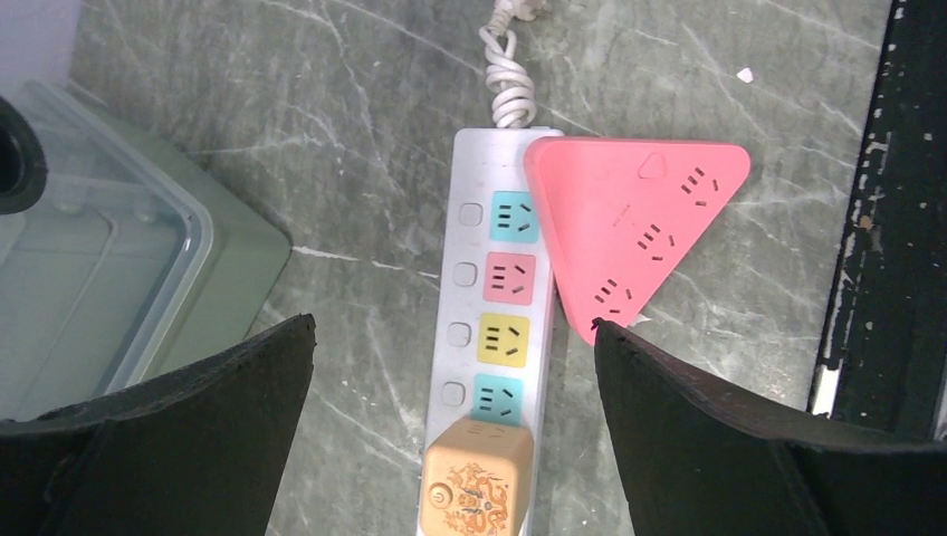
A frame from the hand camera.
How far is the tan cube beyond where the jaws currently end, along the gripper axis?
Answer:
approx. 0.3 inches
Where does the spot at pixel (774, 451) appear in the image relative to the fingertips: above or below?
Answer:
below
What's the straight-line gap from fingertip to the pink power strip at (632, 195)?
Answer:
approx. 7.1 inches
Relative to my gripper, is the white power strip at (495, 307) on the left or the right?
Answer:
right
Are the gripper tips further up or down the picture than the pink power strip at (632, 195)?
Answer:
down
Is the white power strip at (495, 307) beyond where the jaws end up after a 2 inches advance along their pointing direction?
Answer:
yes
